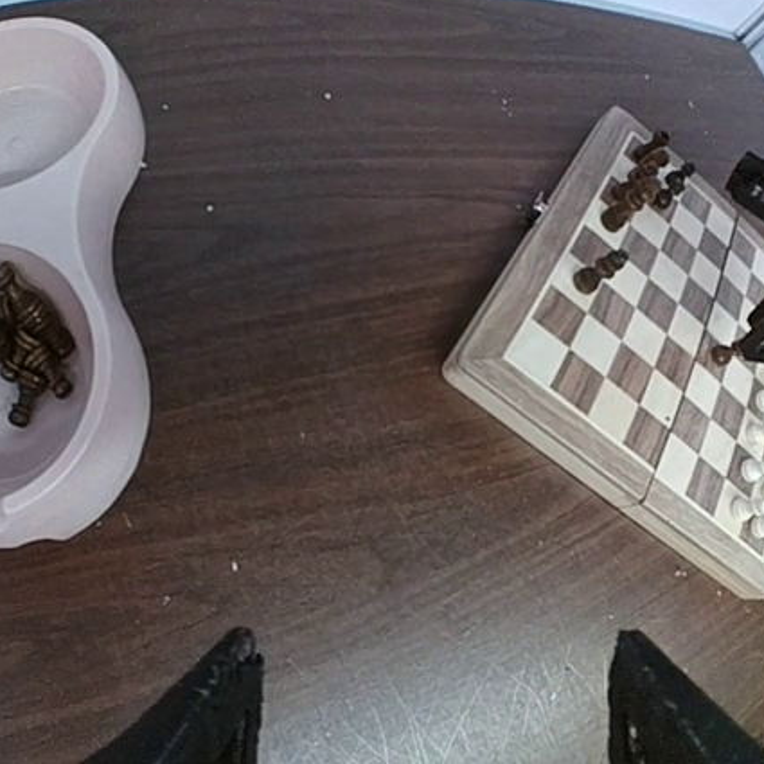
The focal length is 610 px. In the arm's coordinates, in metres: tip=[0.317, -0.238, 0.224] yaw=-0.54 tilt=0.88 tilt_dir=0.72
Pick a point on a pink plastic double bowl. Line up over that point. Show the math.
Pink plastic double bowl: at (110, 207)
Spot straight below the gripper: (287, 610)
Offset right in the image ≈ -0.123 m
Offset up in the image ≈ 0.199 m
Image right, in the arm's axes = (cos(yaw), sin(yaw)) = (cos(-0.54), sin(-0.54)) = (0.858, -0.514)
Image up, in the arm's axes = (-sin(yaw), cos(yaw)) = (0.514, 0.858)
Move = offset right × image right + offset up × image up = -0.123 × (0.858, -0.514) + 0.199 × (0.514, 0.858) = (-0.003, 0.234) m
New position = tip + move = (0.317, -0.238) + (-0.003, 0.234) = (0.314, -0.004) m
Distance to move = √((-0.003)² + 0.234²) = 0.234 m
Lined up already (within 0.02 m)? 0.234 ≥ 0.02, so no
